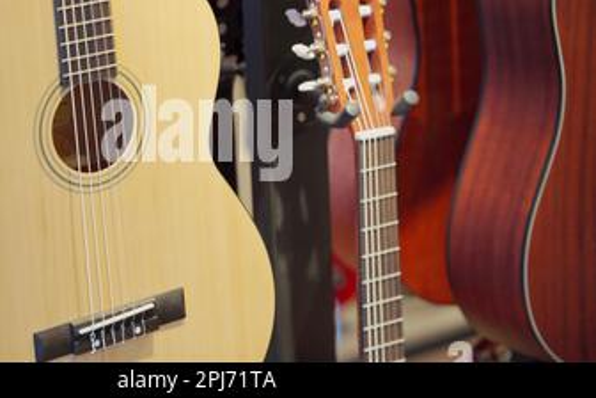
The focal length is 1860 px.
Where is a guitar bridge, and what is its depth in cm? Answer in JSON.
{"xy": [110, 327], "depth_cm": 200.8}
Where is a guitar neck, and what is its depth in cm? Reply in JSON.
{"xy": [380, 249], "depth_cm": 206.5}
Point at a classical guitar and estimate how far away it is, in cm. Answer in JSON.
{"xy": [371, 134], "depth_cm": 202.9}
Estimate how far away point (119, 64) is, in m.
1.993
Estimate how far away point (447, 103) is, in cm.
233.2
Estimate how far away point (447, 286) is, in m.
2.372
